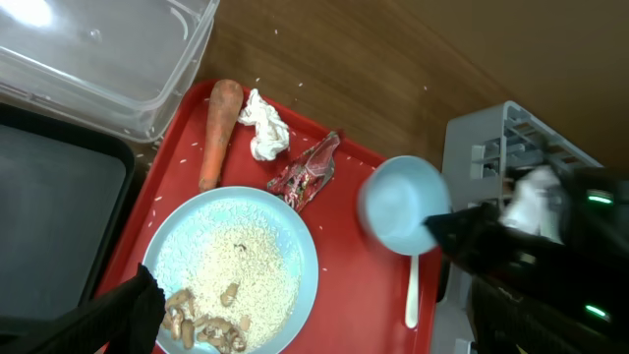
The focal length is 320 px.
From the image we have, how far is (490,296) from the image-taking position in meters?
0.083

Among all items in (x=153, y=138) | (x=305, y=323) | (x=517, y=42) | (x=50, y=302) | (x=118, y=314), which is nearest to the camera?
(x=118, y=314)

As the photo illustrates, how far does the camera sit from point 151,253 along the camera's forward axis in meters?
0.307

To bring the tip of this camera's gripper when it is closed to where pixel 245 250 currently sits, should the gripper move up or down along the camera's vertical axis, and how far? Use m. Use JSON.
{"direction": "down", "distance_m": 0.046}

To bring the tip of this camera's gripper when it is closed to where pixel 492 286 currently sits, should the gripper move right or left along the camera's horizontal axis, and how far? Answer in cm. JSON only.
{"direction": "right", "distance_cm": 4.7}

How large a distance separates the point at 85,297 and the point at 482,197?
479mm

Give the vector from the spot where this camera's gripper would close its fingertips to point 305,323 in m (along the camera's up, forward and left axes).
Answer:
(-0.132, 0.267, 0.011)

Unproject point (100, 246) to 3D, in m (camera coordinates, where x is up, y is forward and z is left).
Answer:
(-0.062, 0.288, 0.196)

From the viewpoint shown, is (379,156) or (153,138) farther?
(379,156)

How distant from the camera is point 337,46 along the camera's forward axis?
1.579ft

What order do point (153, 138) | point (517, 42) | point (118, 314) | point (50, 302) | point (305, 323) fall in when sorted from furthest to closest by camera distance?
point (517, 42) > point (305, 323) > point (153, 138) > point (50, 302) > point (118, 314)

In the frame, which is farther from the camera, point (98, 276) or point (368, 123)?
point (368, 123)

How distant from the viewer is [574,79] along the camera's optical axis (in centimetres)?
60.5

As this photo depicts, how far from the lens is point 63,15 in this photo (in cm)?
31.9

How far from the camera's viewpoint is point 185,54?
365 mm

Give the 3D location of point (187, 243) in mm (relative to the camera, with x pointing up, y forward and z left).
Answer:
(-67, 326, 132)

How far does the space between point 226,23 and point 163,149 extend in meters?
0.190

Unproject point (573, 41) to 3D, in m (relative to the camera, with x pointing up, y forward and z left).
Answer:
(0.231, 0.537, -0.439)

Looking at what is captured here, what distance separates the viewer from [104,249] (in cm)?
28.4

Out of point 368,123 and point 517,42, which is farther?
point 517,42

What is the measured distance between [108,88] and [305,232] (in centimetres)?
25.9

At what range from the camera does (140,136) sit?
328mm

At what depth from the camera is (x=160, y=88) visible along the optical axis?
350 millimetres

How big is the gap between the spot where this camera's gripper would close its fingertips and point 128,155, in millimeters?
273

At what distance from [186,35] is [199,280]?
278 mm

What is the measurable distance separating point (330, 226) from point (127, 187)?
235mm

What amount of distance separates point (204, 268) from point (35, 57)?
0.260 meters
